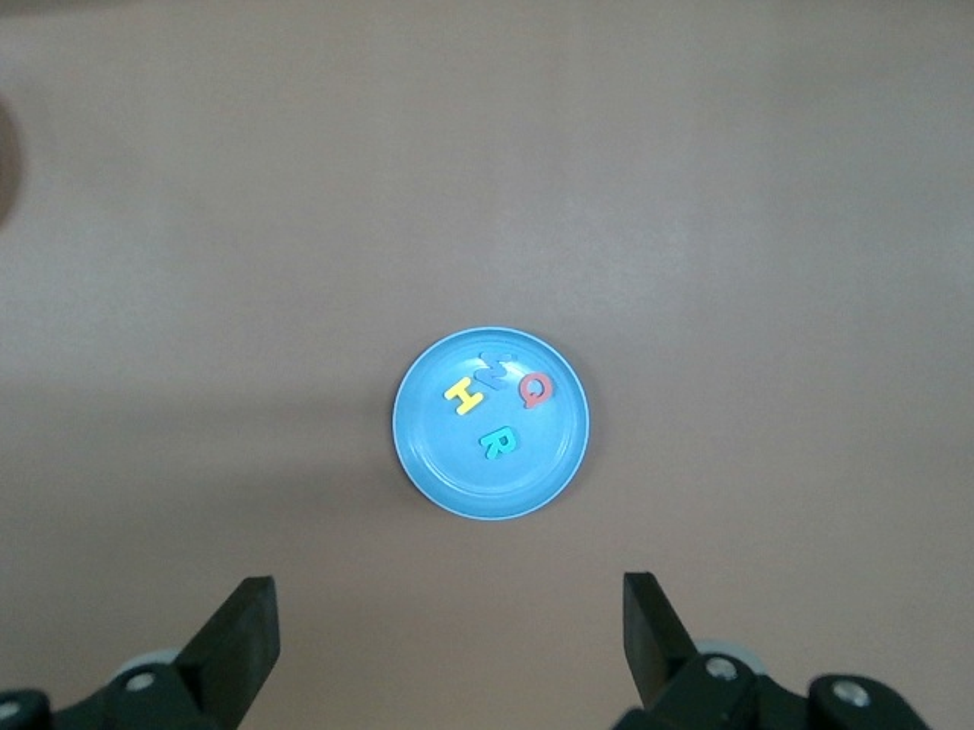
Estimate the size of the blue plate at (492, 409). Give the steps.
Real size ≈ 19.7 cm
Edges: (393, 423), (588, 423)
Size in pixels = 588 - 393 = 195 px
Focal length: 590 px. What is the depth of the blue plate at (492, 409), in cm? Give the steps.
Distance = focal length * real size / size in pixels = 590 * 19.7 / 195 = 59.6 cm
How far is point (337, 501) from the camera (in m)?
0.625
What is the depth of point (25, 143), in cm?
60.0
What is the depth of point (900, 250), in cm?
60.3
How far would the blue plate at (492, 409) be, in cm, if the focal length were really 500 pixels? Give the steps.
Distance = focal length * real size / size in pixels = 500 * 19.7 / 195 = 50.5 cm
